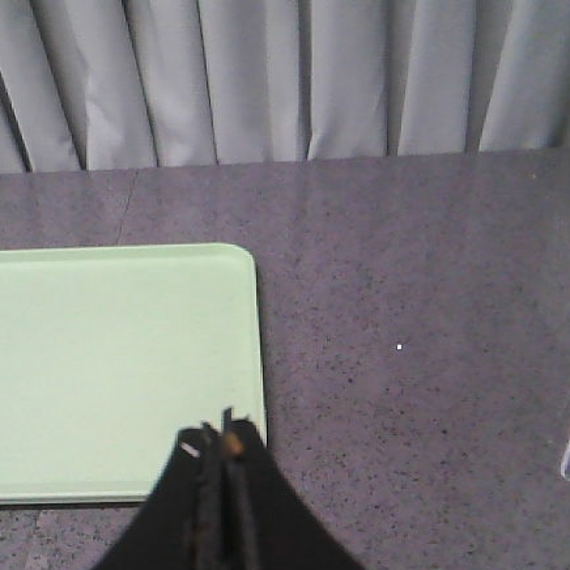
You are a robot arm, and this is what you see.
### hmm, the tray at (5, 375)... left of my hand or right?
Left

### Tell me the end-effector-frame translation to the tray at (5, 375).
Left 14.3cm, down 13.5cm, forward 29.9cm

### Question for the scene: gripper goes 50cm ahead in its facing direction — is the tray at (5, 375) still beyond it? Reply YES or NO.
NO

